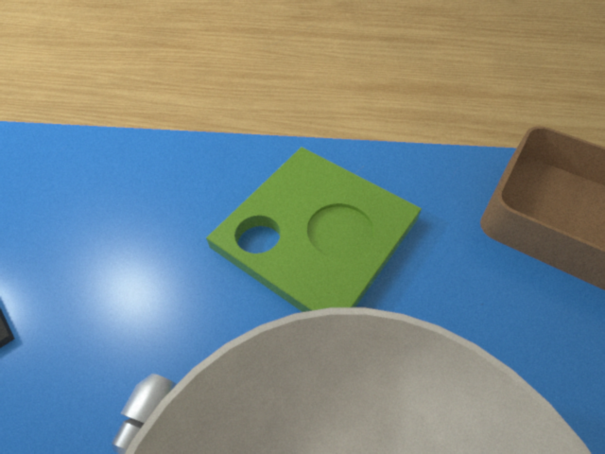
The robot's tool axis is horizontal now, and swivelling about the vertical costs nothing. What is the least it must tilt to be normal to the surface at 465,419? About 42°
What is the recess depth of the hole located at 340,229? About 0.003 m
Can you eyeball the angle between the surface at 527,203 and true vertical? About 90°
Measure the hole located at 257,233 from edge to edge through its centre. About 0.028 m
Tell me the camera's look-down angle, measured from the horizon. About 55°
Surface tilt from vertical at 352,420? About 59°
